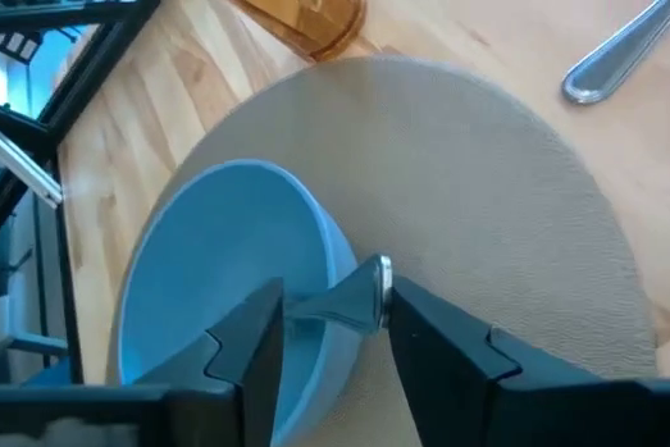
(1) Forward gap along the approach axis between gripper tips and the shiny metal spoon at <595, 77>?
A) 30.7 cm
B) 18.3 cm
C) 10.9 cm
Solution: C) 10.9 cm
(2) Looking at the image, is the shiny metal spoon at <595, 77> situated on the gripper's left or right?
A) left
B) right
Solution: B) right
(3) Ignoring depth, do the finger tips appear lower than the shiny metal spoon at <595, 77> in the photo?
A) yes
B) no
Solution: A) yes
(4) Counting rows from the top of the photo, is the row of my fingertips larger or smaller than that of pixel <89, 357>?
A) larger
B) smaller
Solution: B) smaller
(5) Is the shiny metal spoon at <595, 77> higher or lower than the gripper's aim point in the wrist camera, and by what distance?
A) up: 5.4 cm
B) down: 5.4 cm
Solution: A) up: 5.4 cm
